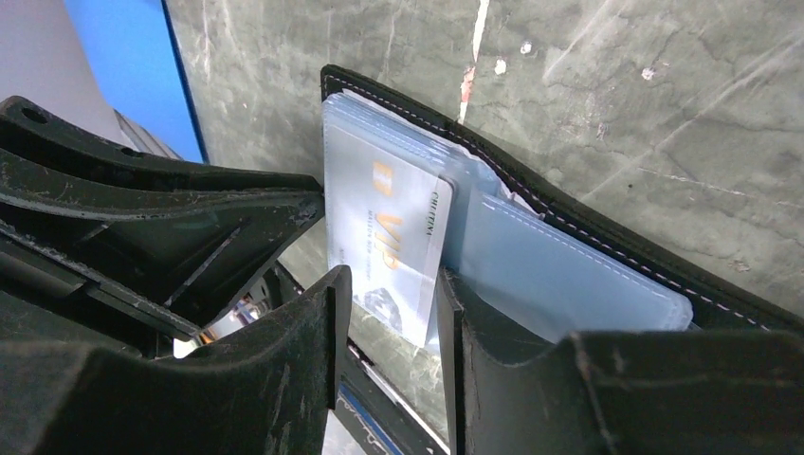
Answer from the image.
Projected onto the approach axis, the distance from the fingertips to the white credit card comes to 1.8 centimetres.
